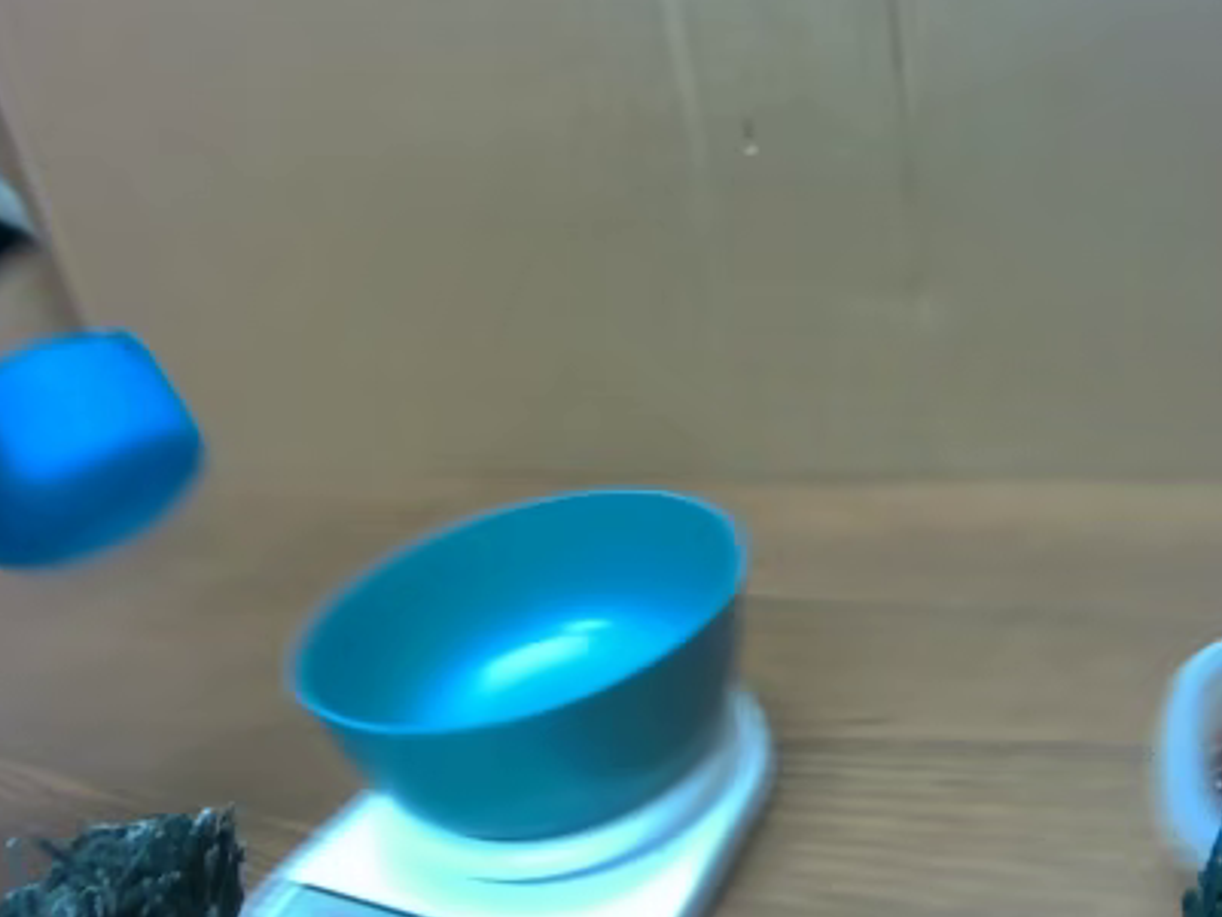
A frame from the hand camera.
[INFO] the bright blue bowl near [513, 665] width, estimated: 13 centimetres
[INFO] the bright blue bowl near [513, 665] distance from viewpoint: 43 centimetres
